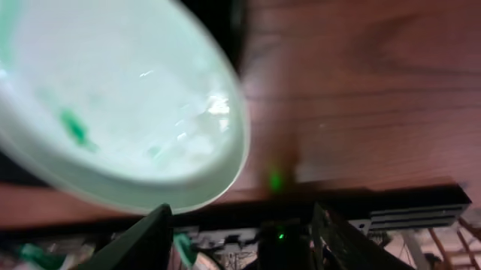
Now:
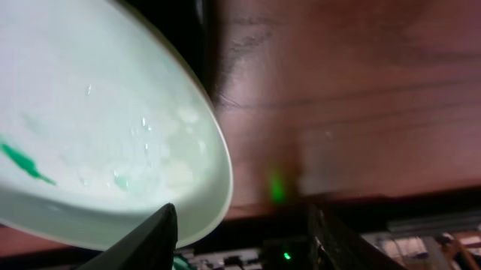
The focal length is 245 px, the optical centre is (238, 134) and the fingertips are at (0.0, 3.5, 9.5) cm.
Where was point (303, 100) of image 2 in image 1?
[302, 96]
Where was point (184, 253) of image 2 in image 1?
[190, 231]
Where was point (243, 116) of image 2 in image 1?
[254, 107]
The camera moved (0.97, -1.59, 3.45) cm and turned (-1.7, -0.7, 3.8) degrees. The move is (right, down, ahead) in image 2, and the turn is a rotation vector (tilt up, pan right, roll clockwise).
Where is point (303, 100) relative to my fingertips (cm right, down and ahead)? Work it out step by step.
Match in image 1: (302, 96)
Lens distortion: small
Corrected for the turn = (302, 96) rotated by (1.7, 0.7, -3.8) degrees = (303, 84)
Disparity in y = 84 - 100 = -16 px
Pixels from centre = 84 - 134 = -50 px
Depth = (focal length × move down - pixels from centre × move ahead) / disparity = (245 × (-1.59) - (-50) × 3.45) / (-16) = (-389.55 - (-172.5)) / (-16) = -217.05 / (-16) = 13.6 cm
Right of the camera = (x - centre x) × depth / focal length = (303 - 238) × 13.6 / 245 = 3.6 cm
Down from the camera = (y - centre y) × depth / focal length = (100 - 134) × 13.6 / 245 = -1.9 cm
Offset = (right, down, depth) - fingertips = (3.6, -1.9, 13.6) - (0.0, 3.5, 9.5) = (3.6, -5.4, 4.1) cm
Would closing now pinch that exact spot? no
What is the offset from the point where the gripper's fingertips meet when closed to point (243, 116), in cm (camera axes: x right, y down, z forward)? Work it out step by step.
Match in image 1: (254, 107)
Lens distortion: small
Corrected for the turn = (254, 107) rotated by (1.7, 0.7, -3.8) degrees = (255, 98)
Disparity in y = 98 - 116 = -18 px
Pixels from centre = 98 - 134 = -36 px
Depth = (focal length × move down - pixels from centre × move ahead) / disparity = (245 × (-1.59) - (-36) × 3.45) / (-18) = (-389.55 - (-124.2)) / (-18) = -265.35 / (-18) = 14.7 cm
Right of the camera = (x - centre x) × depth / focal length = (243 - 238) × 14.7 / 245 = 0.3 cm
Down from the camera = (y - centre y) × depth / focal length = (116 - 134) × 14.7 / 245 = -1.1 cm
Offset = (right, down, depth) - fingertips = (0.3, -1.1, 14.7) - (0.0, 3.5, 9.5) = (0.3, -4.6, 5.2) cm
Would closing now pinch that exact spot? no
